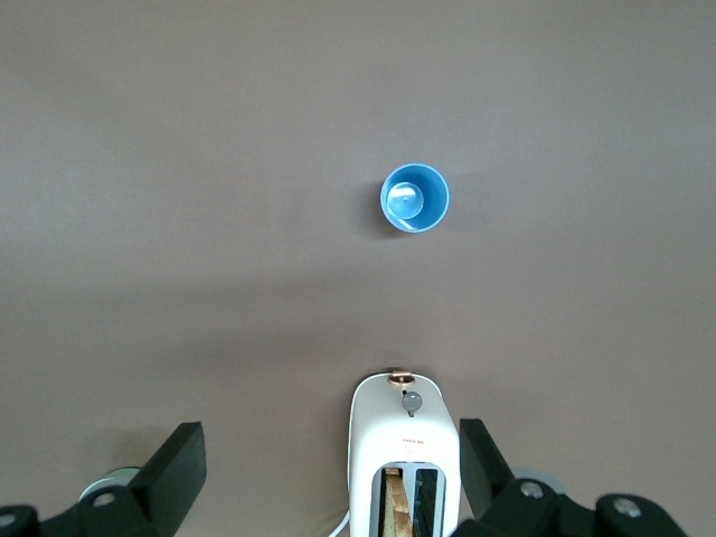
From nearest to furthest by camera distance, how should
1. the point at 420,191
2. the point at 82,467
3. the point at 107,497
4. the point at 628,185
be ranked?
the point at 107,497 → the point at 420,191 → the point at 628,185 → the point at 82,467

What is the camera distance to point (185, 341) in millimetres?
661

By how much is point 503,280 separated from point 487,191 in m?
0.135

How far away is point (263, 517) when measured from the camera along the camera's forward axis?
702mm

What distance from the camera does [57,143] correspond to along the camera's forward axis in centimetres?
61.9

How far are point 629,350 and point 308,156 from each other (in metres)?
0.576

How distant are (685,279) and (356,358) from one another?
0.518m

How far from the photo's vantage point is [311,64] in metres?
0.609

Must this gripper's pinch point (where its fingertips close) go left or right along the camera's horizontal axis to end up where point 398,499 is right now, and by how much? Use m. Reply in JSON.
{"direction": "right", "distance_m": 0.055}

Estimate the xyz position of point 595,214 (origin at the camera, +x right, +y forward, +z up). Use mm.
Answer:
(350, 642, 84)

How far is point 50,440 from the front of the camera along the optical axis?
681mm

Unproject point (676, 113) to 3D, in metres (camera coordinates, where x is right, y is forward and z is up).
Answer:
(0.459, 0.623, 0.228)

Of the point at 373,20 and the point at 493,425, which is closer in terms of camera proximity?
the point at 373,20

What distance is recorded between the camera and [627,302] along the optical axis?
66.0 centimetres

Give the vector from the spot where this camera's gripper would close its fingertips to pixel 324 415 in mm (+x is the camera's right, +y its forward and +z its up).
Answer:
(-46, 516, -169)

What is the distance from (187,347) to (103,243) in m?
0.198

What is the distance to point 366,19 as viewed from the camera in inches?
23.69

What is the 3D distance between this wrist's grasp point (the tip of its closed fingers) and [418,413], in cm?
39.4

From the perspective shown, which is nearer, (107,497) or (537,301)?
(107,497)

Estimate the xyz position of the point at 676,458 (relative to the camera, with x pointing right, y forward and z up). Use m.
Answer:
(0.511, 0.695, -0.305)

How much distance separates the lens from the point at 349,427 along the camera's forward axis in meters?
0.678

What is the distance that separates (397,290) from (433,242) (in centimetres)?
9.0

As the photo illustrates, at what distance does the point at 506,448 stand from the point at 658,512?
0.661m

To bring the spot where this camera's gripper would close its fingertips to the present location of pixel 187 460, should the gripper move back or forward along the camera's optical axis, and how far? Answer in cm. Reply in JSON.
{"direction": "back", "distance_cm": 2.9}

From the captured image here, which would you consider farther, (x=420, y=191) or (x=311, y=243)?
(x=311, y=243)

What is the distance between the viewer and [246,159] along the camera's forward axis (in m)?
0.626

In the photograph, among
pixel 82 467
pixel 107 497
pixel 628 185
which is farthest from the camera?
pixel 82 467
